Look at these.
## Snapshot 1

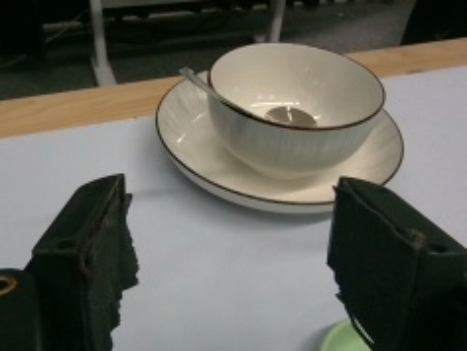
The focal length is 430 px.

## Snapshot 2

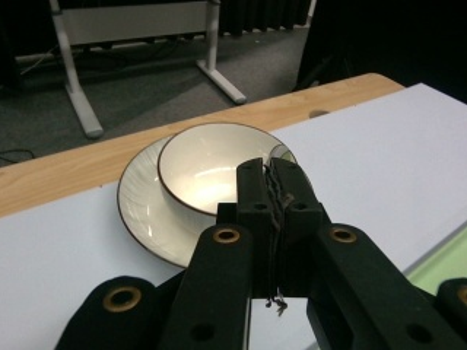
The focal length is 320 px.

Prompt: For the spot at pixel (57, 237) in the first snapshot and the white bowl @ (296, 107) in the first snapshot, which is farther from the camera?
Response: Measured from the camera, the farther of the spot at pixel (57, 237) in the first snapshot and the white bowl @ (296, 107) in the first snapshot is the white bowl @ (296, 107) in the first snapshot.

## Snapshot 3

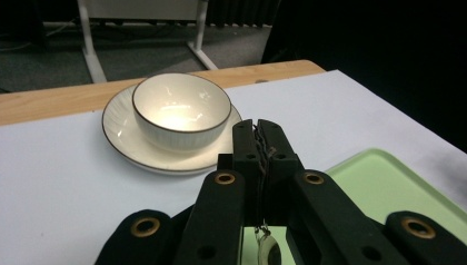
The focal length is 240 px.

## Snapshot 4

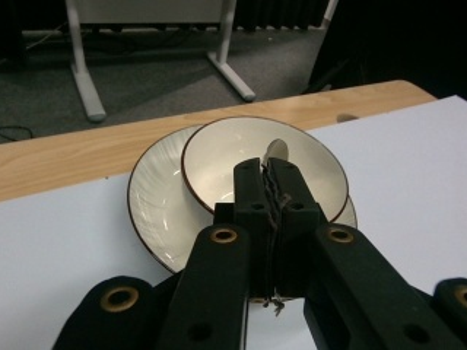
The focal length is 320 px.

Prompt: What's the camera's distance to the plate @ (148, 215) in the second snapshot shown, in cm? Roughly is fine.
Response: Relative to the camera, the plate @ (148, 215) in the second snapshot shown sits at a depth of 29 centimetres.

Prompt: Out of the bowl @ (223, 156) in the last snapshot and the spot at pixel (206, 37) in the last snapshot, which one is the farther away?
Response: Between the spot at pixel (206, 37) in the last snapshot and the bowl @ (223, 156) in the last snapshot, the one that lies farther from the camera is the spot at pixel (206, 37) in the last snapshot.

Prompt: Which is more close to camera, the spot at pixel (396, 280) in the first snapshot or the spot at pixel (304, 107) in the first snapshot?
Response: Of the two, the spot at pixel (396, 280) in the first snapshot and the spot at pixel (304, 107) in the first snapshot, the one nearest the camera is the spot at pixel (396, 280) in the first snapshot.

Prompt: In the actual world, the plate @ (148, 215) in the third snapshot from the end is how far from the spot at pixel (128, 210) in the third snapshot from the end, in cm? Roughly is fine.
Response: Straight-line distance, the plate @ (148, 215) in the third snapshot from the end to the spot at pixel (128, 210) in the third snapshot from the end: 2 centimetres.

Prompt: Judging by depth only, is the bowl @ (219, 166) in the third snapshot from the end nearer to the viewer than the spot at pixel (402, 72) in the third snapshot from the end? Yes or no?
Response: Yes.

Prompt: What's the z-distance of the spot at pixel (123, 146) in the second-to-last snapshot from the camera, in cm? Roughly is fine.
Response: By my estimate, the spot at pixel (123, 146) in the second-to-last snapshot is 28 centimetres from the camera.

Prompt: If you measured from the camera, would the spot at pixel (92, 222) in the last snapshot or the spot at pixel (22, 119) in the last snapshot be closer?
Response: Comparing the spot at pixel (92, 222) in the last snapshot with the spot at pixel (22, 119) in the last snapshot, the nearer to the camera is the spot at pixel (92, 222) in the last snapshot.

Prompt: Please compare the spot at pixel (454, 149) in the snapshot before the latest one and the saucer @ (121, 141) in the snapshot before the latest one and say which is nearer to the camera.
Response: Comparing the spot at pixel (454, 149) in the snapshot before the latest one and the saucer @ (121, 141) in the snapshot before the latest one, the smaller distance from the camera belongs to the saucer @ (121, 141) in the snapshot before the latest one.

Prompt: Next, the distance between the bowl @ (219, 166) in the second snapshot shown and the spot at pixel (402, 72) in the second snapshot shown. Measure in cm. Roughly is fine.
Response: Between the bowl @ (219, 166) in the second snapshot shown and the spot at pixel (402, 72) in the second snapshot shown, the distance is 113 centimetres.

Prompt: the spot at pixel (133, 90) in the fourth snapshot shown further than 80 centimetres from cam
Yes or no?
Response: Yes.

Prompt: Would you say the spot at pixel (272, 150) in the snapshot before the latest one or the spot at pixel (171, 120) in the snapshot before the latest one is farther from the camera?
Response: In terms of distance to the camera, between the spot at pixel (272, 150) in the snapshot before the latest one and the spot at pixel (171, 120) in the snapshot before the latest one the larger belongs to the spot at pixel (171, 120) in the snapshot before the latest one.

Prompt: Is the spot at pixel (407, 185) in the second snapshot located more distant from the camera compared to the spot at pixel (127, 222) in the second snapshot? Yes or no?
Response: Yes.

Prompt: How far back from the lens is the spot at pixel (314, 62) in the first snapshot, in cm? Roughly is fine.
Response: Looking through the camera, the spot at pixel (314, 62) in the first snapshot is about 33 centimetres away.

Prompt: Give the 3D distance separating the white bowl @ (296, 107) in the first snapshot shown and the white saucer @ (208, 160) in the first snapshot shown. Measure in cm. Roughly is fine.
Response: Measured in 3D, the distance from the white bowl @ (296, 107) in the first snapshot shown to the white saucer @ (208, 160) in the first snapshot shown is 8 centimetres.

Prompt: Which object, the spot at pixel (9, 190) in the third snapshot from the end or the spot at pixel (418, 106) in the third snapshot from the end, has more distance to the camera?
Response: Of the spot at pixel (9, 190) in the third snapshot from the end and the spot at pixel (418, 106) in the third snapshot from the end, the camera is farther from the spot at pixel (418, 106) in the third snapshot from the end.

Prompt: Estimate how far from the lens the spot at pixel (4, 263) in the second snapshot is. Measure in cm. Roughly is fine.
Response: The camera is separated from the spot at pixel (4, 263) in the second snapshot by 25 centimetres.

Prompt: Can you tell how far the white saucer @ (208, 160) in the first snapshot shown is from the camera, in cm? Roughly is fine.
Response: The scene depth at the white saucer @ (208, 160) in the first snapshot shown is 32 centimetres.

